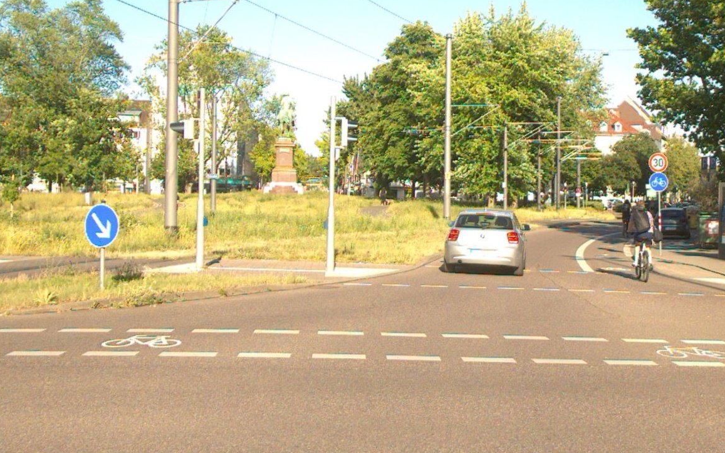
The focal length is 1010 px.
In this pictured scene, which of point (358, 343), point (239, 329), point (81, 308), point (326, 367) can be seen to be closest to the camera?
point (326, 367)

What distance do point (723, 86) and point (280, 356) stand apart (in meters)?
32.7

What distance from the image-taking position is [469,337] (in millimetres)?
11364

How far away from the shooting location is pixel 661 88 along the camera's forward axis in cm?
3966

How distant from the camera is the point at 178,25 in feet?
100.0

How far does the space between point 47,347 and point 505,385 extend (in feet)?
15.1

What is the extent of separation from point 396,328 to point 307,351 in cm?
218

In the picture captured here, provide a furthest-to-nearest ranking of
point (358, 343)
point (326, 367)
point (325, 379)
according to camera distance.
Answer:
point (358, 343) → point (326, 367) → point (325, 379)

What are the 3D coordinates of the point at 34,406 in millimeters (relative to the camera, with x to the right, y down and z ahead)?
(-2269, 1186, 7230)

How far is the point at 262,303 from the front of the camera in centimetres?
1473

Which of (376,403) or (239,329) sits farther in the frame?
(239,329)

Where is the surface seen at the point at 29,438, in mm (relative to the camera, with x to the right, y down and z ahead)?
(-1990, 1210, 6260)

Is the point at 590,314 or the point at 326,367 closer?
the point at 326,367

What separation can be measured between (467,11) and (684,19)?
37.2m

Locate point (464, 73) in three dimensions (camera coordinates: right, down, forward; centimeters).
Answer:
(789, -1132, 7782)

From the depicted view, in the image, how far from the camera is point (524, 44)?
258 feet

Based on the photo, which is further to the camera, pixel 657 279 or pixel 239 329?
pixel 657 279

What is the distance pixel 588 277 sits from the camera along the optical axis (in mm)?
22548

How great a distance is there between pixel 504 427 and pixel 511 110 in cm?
7323

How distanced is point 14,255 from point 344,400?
1831cm

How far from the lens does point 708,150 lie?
4027 centimetres

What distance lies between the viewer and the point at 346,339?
1089cm

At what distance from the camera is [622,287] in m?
19.6
